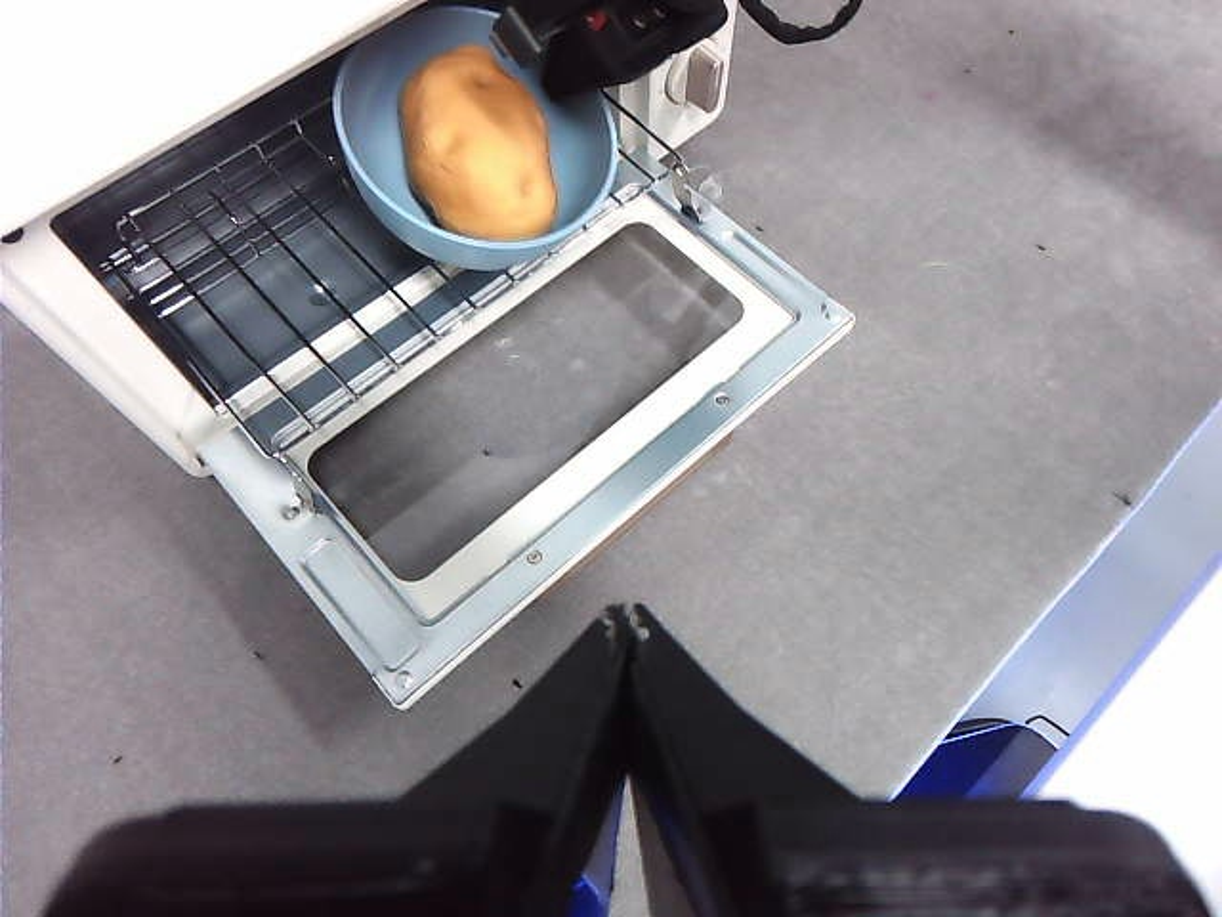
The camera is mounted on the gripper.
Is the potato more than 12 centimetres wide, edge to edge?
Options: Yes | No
No
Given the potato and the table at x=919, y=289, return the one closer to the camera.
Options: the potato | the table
the potato
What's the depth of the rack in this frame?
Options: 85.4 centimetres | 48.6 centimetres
48.6 centimetres
